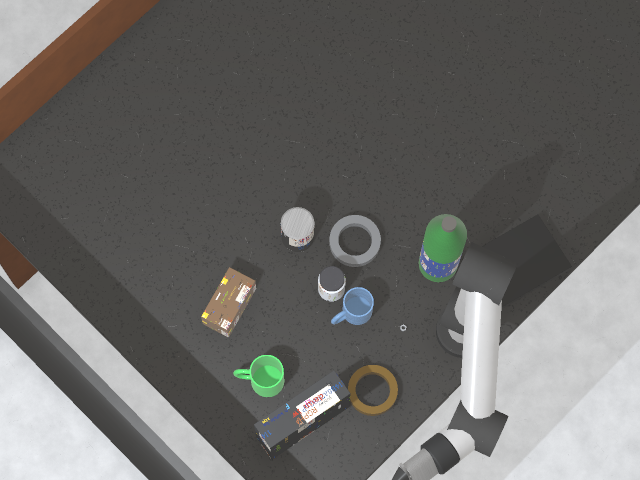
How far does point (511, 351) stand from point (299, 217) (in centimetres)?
118.4

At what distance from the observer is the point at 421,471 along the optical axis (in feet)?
10.820

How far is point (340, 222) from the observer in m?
3.768

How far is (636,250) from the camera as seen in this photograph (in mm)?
4735

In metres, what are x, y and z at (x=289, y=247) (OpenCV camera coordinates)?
(-0.068, 0.017, 3.750)

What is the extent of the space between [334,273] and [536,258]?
18.14 inches

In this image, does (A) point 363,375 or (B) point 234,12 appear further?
(B) point 234,12

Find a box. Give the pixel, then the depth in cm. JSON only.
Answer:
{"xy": [302, 414], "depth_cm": 350.8}

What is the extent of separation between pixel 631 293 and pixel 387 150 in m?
1.173

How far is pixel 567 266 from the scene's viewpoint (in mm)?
3741

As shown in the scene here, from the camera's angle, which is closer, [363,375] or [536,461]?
[363,375]

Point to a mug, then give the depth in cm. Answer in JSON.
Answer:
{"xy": [356, 307], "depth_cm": 373.4}

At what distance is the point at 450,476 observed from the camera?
4554mm

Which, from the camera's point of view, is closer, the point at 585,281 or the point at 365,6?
the point at 365,6

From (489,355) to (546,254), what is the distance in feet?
1.761

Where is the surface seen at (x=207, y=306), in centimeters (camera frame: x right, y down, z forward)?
(-24.5, 14.5, 366.2)

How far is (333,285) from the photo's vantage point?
3652mm

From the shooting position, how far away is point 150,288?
12.294ft

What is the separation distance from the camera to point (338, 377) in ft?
11.582
